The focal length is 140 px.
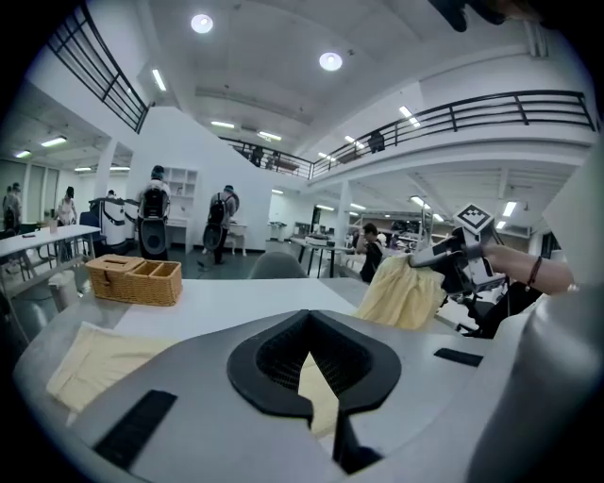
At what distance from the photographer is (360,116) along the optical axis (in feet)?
13.786

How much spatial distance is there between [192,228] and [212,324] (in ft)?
11.878

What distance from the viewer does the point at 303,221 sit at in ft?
22.878

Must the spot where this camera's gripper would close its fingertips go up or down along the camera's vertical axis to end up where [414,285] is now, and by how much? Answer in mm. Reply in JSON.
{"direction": "down", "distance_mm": 36}

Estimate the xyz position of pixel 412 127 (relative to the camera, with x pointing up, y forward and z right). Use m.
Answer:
(2.436, 2.177, 2.288)

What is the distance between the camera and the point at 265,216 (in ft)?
12.551

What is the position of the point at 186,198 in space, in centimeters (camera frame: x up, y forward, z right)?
(96.7, 267.6, -281.6)

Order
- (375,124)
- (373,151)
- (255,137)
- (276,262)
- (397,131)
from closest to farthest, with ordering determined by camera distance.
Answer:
(276,262), (397,131), (373,151), (375,124), (255,137)

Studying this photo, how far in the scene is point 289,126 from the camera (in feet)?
19.872

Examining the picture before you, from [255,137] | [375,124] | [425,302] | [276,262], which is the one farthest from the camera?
[255,137]

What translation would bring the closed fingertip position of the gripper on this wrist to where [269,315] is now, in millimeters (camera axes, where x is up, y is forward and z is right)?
(-167, 270, -118)

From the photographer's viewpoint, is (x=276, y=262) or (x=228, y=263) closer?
(x=276, y=262)

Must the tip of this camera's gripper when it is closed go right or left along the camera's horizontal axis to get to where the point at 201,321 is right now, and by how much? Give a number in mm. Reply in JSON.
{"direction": "left", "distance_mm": 275}

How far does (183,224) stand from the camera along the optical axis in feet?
8.127

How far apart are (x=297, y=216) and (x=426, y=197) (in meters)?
5.256

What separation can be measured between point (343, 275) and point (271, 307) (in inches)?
70.36

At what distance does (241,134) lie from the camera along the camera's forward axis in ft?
20.405

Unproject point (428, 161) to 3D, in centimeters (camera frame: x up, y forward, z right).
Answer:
(132.0, 178.5, 204.9)

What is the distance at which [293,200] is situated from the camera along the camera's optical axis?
21.603ft

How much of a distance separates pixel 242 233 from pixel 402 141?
4.214 metres

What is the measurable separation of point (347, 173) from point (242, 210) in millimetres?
2997

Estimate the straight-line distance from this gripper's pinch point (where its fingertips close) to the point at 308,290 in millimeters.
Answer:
503

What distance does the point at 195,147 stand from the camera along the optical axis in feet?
8.438

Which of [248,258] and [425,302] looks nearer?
[425,302]

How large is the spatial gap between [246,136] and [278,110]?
8.144ft

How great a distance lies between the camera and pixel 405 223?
7.968ft

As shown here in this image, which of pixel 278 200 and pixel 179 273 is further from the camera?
pixel 278 200
